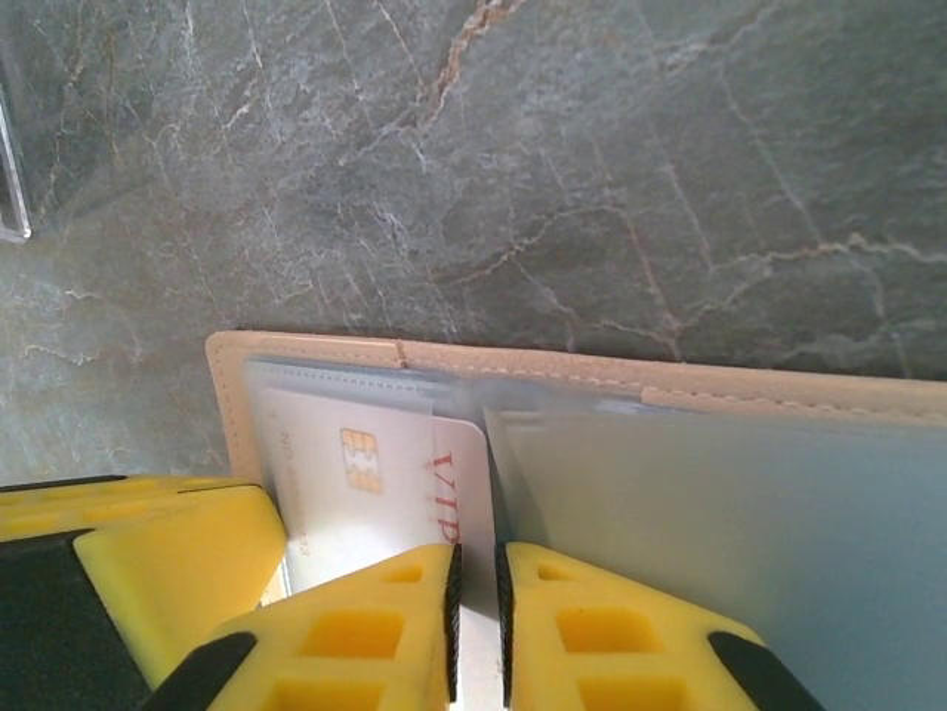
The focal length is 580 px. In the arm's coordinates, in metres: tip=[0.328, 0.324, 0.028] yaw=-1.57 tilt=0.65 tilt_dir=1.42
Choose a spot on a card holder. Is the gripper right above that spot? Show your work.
Card holder: pixel (592, 378)
Spot straight below the gripper: (489, 561)
Error right in the picture ≈ 0.013 m
Error up in the picture ≈ 0.035 m
Picture right, in the arm's axes = (cos(yaw), sin(yaw)) = (cos(-1.57), sin(-1.57)) = (0.001, -1.000)
Picture up, in the arm's axes = (-sin(yaw), cos(yaw)) = (1.000, 0.001)
Move = error right · picture right + error up · picture up = 0.013 · (0.001, -1.000) + 0.035 · (1.000, 0.001) = (0.035, -0.013) m
Goal = tip + move = (0.328, 0.324) + (0.035, -0.013) = (0.363, 0.311) m
Length of the move = √(0.035² + (-0.013)²) = 0.037 m
Lined up (within 0.02 m)? 0.037 ≥ 0.02, so no
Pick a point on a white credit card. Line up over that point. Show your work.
White credit card: pixel (370, 489)
Spot straight below the gripper: (489, 561)
Error right in the picture ≈ -0.027 m
Error up in the picture ≈ 0.003 m
Picture right, in the arm's axes = (cos(yaw), sin(yaw)) = (cos(-1.57), sin(-1.57)) = (0.001, -1.000)
Picture up, in the arm's axes = (-sin(yaw), cos(yaw)) = (1.000, 0.001)
Move = error right · picture right + error up · picture up = -0.027 · (0.001, -1.000) + 0.003 · (1.000, 0.001) = (0.003, 0.027) m
Goal = tip + move = (0.328, 0.324) + (0.003, 0.027) = (0.331, 0.351) m
Length of the move = √(0.003² + 0.027²) = 0.027 m
Lined up to begin with (within 0.02 m)? 0.027 ≥ 0.02, so no
